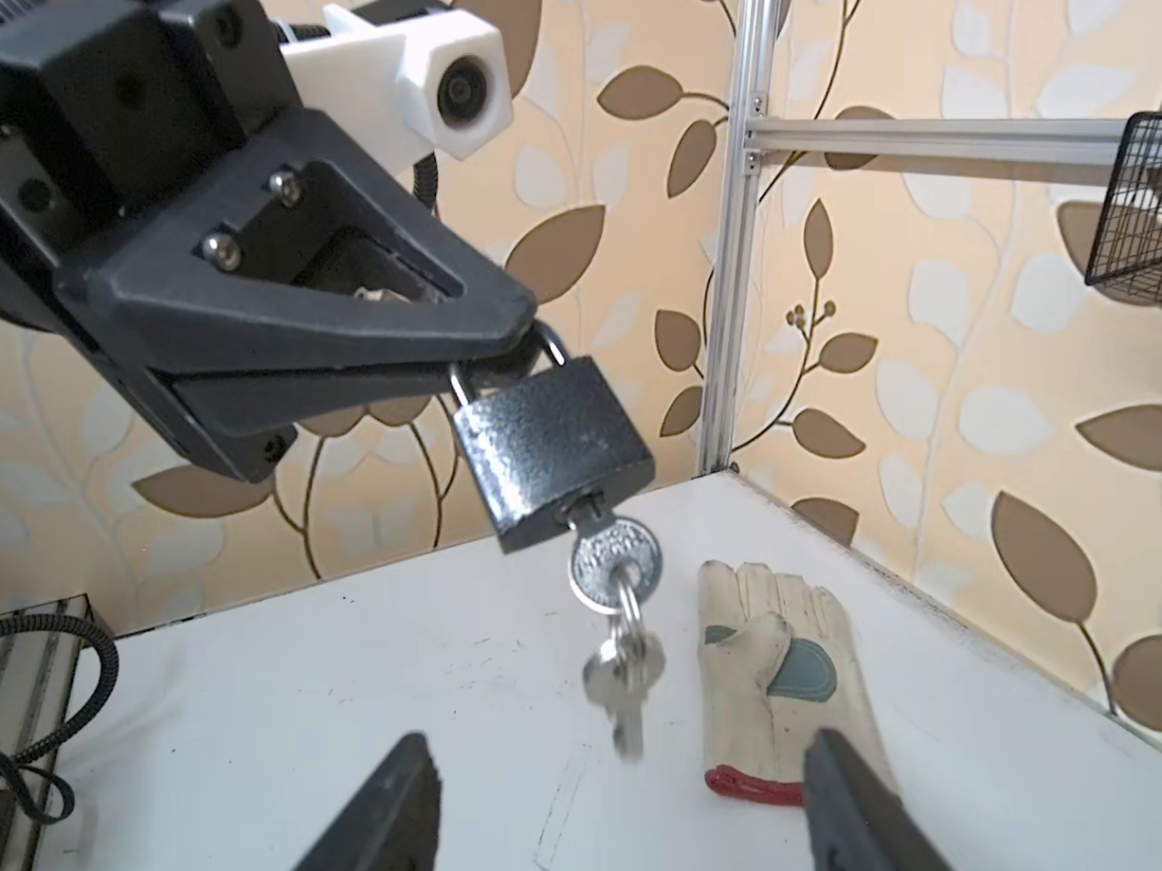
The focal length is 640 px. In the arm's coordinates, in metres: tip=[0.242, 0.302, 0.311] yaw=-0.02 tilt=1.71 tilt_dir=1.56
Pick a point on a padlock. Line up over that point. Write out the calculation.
Padlock: at (553, 447)
Spot straight below the gripper: below the picture
Error right in the picture ≈ -0.014 m
Error up in the picture ≈ 0.036 m
Picture right, in the arm's axes = (cos(yaw), sin(yaw)) = (cos(-0.02), sin(-0.02)) = (1.000, -0.020)
Picture up, in the arm's axes = (-sin(yaw), cos(yaw)) = (0.020, 1.000)
Move = error right × picture right + error up × picture up = -0.014 × (1.000, -0.020) + 0.036 × (0.020, 1.000) = (-0.013, 0.036) m
Target = tip + move = (0.242, 0.302) + (-0.013, 0.036) = (0.229, 0.338) m
Length of the move = √((-0.013)² + 0.036²) = 0.038 m
Lined up already (within 0.02 m)? 0.038 ≥ 0.02, so no
